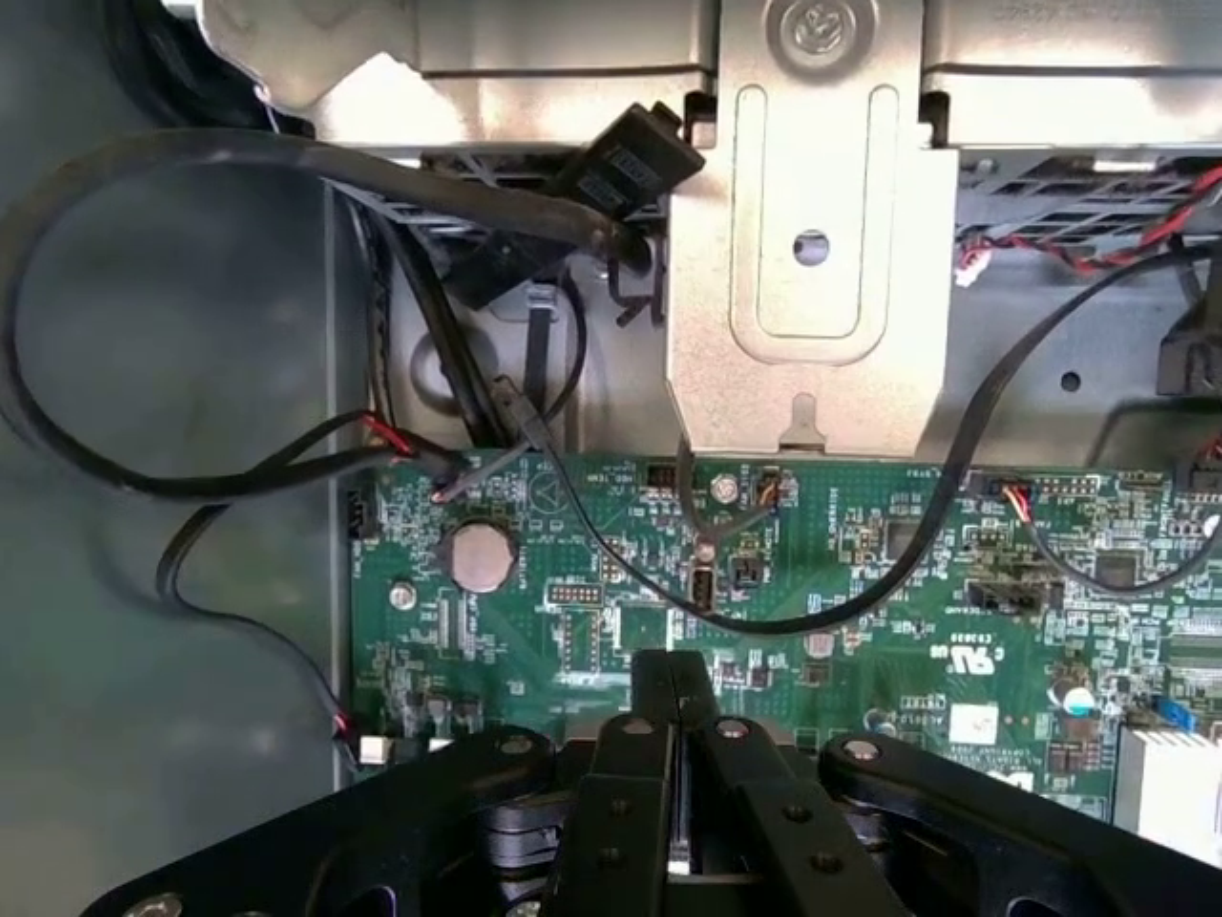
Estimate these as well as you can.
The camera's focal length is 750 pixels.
If someone viewed this photo upside down, would the metal bracket look lower than the round coin battery near (478, 558) to them?
Yes

If I flick the metal bracket sideways toward whichever left-or-right border of the image is farthest, does it go left or right?
Left

Working right-to-left across the frame, which of the metal bracket and the round coin battery near (478, 558) gets handled last, the round coin battery near (478, 558) or the metal bracket?
The round coin battery

If you index the photo as a matrix with rows counted from the top, does the metal bracket sit in a later row than the round coin battery near (478, 558)?
No

Someone says the round coin battery near (478, 558) is farther from the camera than the metal bracket. Are they right?
Yes

Of the two sideways gaps around the motherboard near (877, 574), is the gap to the left border the larger one?
Yes

